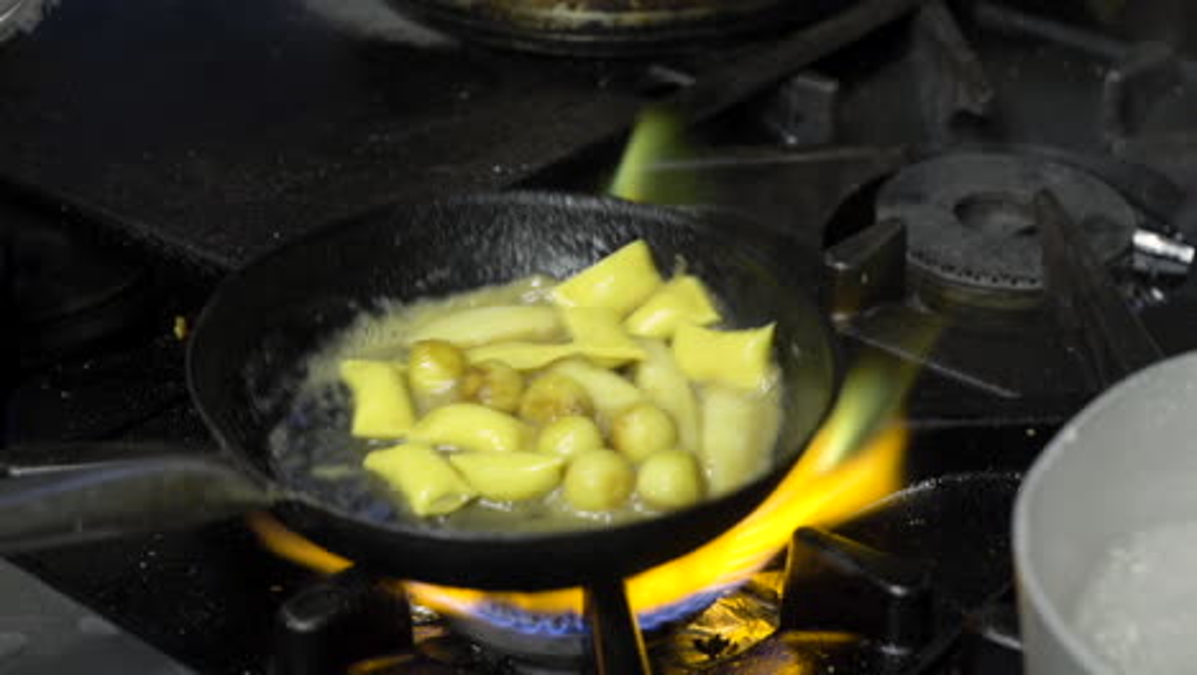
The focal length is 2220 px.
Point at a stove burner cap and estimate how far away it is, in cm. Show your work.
Location: (993, 223)
Endpoints: (878, 218), (1136, 218)
Size in pixels = 1136 - 878 = 258 px
Real size: about 11.6 cm
Depth = focal length * real size / size in pixels = 2220 * 11.6 / 258 = 99.8 cm
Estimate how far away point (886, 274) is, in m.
0.925
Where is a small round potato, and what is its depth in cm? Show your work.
Location: (553, 400)
Endpoints: (520, 405), (589, 395)
Size in pixels = sqrt((589 - 520)^2 + (405 - 395)^2) = 70 px
Real size: about 2.5 cm
Depth = focal length * real size / size in pixels = 2220 * 2.5 / 70 = 79.3 cm
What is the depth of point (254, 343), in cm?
83.4
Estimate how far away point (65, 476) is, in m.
0.733
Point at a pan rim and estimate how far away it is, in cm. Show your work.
Location: (512, 200)
Endpoints: (190, 384), (829, 328)
Size in pixels = sqrt((829 - 190)^2 + (384 - 328)^2) = 641 px
Real size: about 25.4 cm
Depth = focal length * real size / size in pixels = 2220 * 25.4 / 641 = 88.0 cm
